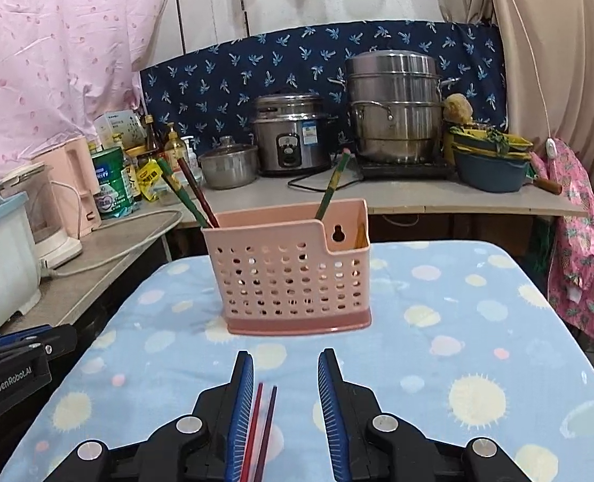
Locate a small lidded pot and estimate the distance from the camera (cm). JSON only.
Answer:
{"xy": [228, 165], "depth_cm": 96.4}

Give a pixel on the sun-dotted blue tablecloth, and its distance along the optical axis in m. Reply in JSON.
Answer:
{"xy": [470, 349], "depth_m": 0.326}

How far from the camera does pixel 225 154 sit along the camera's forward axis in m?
0.938

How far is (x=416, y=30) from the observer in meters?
1.005

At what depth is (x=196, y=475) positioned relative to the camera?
5.7cm

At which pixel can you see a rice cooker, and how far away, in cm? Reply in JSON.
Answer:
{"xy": [291, 141], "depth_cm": 96.9}

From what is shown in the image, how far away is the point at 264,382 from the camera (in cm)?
32.9

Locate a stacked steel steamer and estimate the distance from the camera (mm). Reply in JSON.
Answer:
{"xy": [395, 106], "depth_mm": 803}

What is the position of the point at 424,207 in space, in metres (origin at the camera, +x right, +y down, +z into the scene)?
(0.283, -0.079, 0.698)

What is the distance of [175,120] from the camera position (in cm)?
128.0

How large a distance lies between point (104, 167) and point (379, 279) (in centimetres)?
78.6

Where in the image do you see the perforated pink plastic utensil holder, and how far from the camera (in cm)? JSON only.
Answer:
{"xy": [291, 277], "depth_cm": 37.1}

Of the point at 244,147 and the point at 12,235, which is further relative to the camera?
the point at 244,147

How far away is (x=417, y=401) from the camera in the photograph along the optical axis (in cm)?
27.7

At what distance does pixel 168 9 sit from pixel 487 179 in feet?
4.635

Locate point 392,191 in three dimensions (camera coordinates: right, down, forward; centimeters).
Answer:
(23.8, -12.7, 80.2)

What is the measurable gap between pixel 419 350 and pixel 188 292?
0.371m

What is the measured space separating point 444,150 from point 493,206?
33.0 cm

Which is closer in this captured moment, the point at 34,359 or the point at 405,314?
the point at 34,359

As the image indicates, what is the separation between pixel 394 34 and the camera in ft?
3.361

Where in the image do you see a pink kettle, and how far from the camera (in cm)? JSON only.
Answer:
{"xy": [67, 194], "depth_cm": 64.8}

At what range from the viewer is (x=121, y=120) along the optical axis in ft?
3.637

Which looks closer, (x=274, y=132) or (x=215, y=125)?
(x=274, y=132)
